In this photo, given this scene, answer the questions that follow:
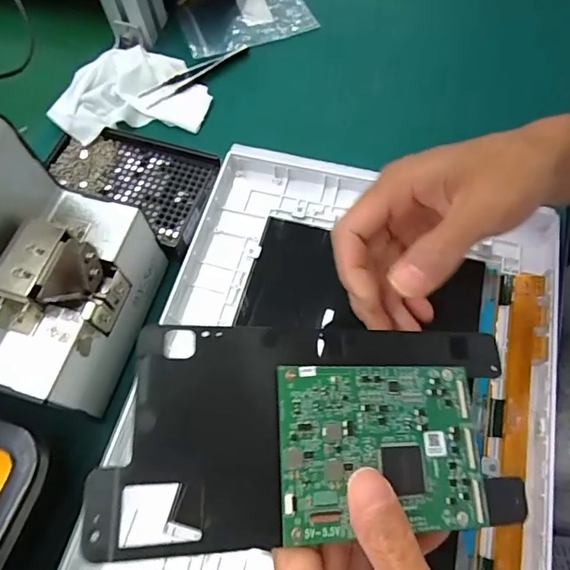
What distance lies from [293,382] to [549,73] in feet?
2.159

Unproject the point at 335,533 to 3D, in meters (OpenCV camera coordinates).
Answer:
(0.020, 0.101, 0.192)

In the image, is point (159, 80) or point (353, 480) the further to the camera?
point (159, 80)

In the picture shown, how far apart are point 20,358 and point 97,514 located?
114mm

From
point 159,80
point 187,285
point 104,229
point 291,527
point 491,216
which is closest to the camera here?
point 291,527

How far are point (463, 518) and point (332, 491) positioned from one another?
6.1cm

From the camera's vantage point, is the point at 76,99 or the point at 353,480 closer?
the point at 353,480

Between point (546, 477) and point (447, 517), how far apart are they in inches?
4.01

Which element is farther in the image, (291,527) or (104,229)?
(104,229)

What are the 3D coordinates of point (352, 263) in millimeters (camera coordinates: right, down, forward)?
(35, -11, 242)

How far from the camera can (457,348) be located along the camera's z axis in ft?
0.786

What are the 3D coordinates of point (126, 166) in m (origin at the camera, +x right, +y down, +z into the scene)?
(-0.131, -0.099, 0.381)

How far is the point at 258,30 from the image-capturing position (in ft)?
1.523

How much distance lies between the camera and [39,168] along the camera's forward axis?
27.0cm

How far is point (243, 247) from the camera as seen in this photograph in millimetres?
350

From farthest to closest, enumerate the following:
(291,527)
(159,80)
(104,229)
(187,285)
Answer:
(159,80) > (187,285) > (104,229) > (291,527)

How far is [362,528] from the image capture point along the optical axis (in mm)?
187

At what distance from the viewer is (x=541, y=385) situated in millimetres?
295

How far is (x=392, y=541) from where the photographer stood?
18.0 cm

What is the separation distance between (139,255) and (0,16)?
1.251 ft

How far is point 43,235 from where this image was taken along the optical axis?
0.255 metres

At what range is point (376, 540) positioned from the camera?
7.15 inches

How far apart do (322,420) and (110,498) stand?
0.089 m
